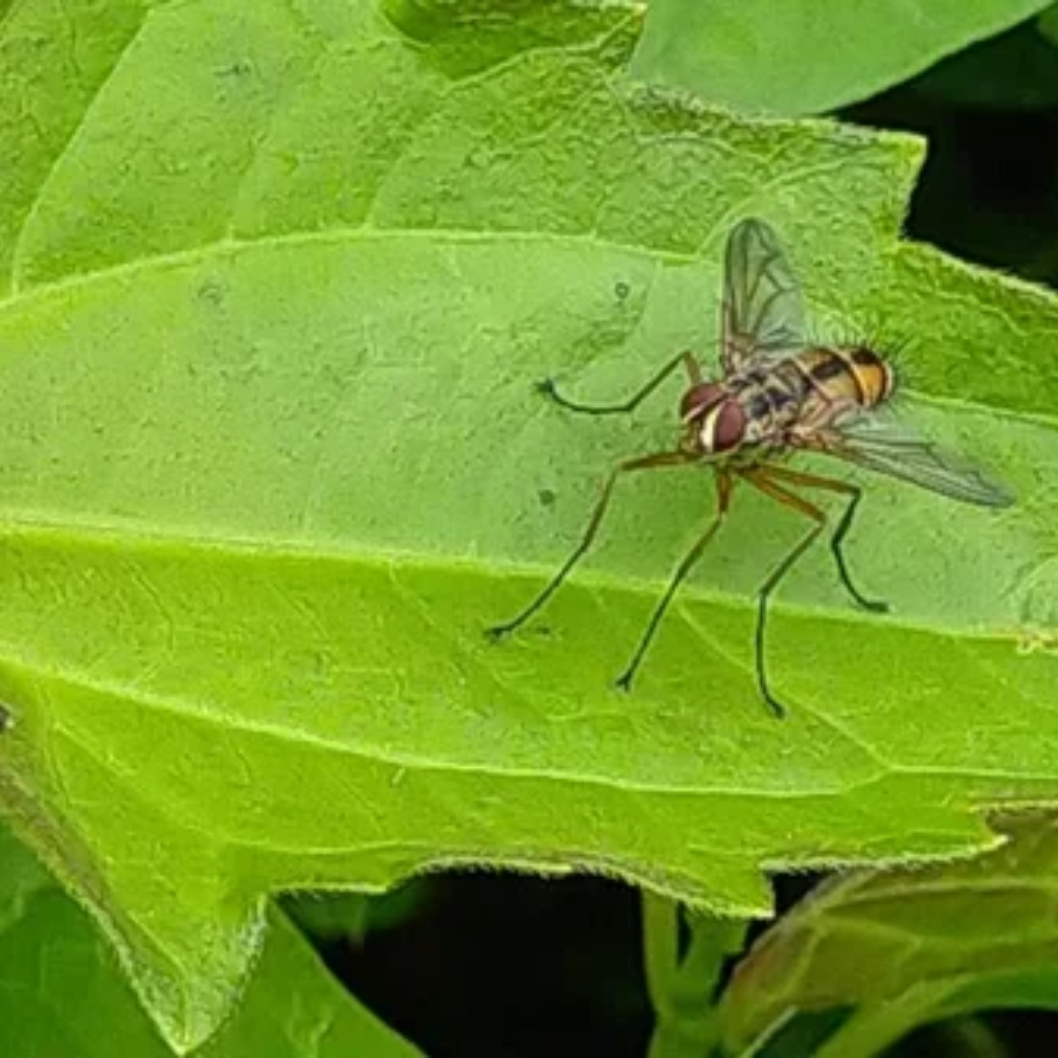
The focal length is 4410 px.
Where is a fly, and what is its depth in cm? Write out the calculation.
Position in the image: (767, 431)
Edges: (616, 682), (836, 350)
Span in pixels = √((836 − 616)² + (682 − 350)²) = 398 px
Actual span ≈ 1.5 cm
Distance = focal length × actual span ÷ span in pixels = 4410 × 1.5 ÷ 398 = 16.6 cm
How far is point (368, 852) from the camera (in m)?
0.15
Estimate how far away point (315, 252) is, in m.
0.15
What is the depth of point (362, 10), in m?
0.15
